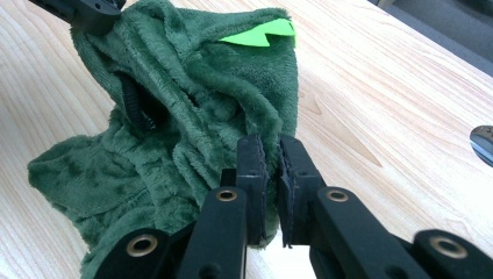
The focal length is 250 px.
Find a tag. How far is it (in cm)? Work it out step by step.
Position in the image: (259, 34)
Edge pixels: (234, 43), (294, 26)
Size in the image = sqrt((294 - 234)**2 + (43 - 26)**2) = 62 px
Actual size ~ 3.1 cm
Depth = focal length * actual size / size in the image = 250 * 3.1 / 62 = 12.5 cm
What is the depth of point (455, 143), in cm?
24.0
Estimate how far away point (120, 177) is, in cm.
18.4
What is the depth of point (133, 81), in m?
0.151
